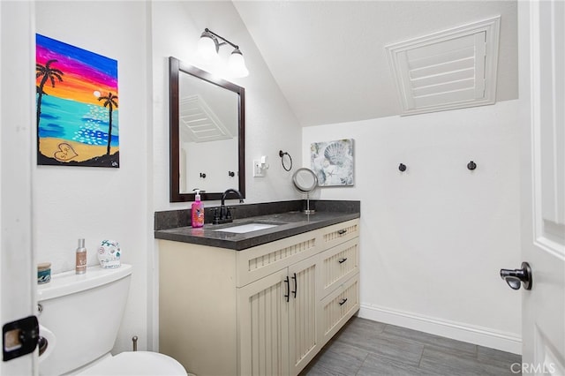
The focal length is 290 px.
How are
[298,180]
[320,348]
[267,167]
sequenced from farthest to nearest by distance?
[298,180] → [267,167] → [320,348]

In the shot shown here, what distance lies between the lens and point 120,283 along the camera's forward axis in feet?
4.06

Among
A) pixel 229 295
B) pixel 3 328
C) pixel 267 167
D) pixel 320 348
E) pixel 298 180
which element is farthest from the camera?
pixel 298 180

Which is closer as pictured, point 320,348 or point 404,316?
point 320,348

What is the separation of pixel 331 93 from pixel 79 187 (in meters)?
1.93

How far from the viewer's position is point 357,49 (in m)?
2.05

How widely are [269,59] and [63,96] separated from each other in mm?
1545

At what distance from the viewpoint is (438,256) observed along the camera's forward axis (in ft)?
7.38

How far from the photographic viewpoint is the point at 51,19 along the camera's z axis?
1188mm

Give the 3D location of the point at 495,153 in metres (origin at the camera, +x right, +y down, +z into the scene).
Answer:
(1.52, -0.25, 2.04)

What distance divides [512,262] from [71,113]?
2.76m

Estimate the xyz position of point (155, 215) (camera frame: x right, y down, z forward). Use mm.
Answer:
(-676, 148, 1523)

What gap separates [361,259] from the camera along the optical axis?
256 centimetres

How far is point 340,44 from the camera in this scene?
2051 millimetres

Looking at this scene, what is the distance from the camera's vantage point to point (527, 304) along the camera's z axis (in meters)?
0.68

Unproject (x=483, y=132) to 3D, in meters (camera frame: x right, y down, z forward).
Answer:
(1.46, -0.40, 2.08)

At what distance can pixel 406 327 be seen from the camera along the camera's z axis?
2342 mm

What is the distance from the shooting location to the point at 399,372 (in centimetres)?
177

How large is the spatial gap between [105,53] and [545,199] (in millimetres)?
1732

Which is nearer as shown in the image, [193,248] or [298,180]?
[193,248]

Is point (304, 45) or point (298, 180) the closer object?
point (304, 45)

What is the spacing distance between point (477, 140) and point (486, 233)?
2.24 ft

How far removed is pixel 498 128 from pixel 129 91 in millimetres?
2388
